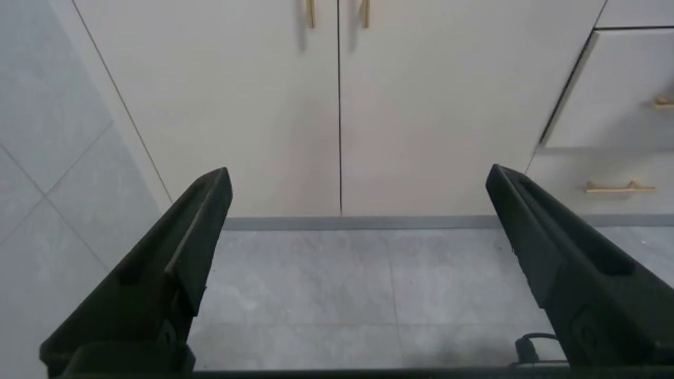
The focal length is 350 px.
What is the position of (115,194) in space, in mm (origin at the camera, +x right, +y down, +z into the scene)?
(-444, 2, 681)

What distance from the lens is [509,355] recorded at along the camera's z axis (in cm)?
75.2

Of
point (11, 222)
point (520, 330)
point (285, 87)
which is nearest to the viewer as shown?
point (11, 222)

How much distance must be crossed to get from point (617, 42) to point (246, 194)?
2.588 ft

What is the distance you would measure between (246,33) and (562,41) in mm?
538

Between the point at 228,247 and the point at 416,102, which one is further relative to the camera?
the point at 228,247

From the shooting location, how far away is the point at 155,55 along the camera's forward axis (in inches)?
23.29

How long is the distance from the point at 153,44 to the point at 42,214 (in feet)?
1.055

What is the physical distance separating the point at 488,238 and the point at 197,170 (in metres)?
0.790

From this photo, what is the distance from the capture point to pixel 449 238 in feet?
3.193

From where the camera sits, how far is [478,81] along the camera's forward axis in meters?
0.634

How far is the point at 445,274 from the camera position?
89.8 cm

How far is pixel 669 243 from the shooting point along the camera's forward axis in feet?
3.124

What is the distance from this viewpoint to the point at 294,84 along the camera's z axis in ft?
2.087

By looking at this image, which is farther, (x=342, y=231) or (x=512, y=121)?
(x=342, y=231)

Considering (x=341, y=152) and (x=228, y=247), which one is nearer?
(x=341, y=152)

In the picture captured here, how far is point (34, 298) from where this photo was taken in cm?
49.5

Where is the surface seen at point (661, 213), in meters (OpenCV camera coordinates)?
(0.887, 0.055, 0.925)

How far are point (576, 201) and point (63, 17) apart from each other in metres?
1.147

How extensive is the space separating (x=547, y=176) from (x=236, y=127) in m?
0.713

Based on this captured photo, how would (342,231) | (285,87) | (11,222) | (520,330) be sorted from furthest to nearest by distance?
(342,231) → (520,330) → (285,87) → (11,222)

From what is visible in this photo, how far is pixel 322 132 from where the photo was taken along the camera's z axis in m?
0.710

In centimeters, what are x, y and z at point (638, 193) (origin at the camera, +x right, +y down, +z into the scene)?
(77.2, 0.0, 86.6)
